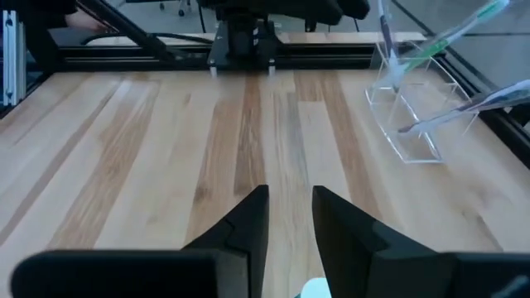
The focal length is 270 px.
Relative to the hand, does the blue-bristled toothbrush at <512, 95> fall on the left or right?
right

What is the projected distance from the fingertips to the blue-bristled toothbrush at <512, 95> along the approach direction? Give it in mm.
roughly 152 mm

